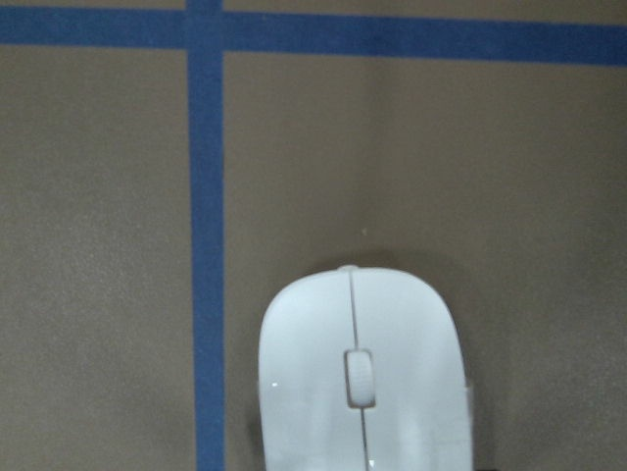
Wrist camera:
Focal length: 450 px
### The surface at [93, 168] from the surface at [466, 392], distance? In cm, please. Tell me briefly.
About 13.3 cm.

### Which lies at a shorter distance from the camera: the surface at [291, 36] or the surface at [177, 405]? Answer in a sentence.
The surface at [291, 36] is nearer.

### Distance of the surface at [453, 53] from camera < 22 cm? Yes or no?
Yes

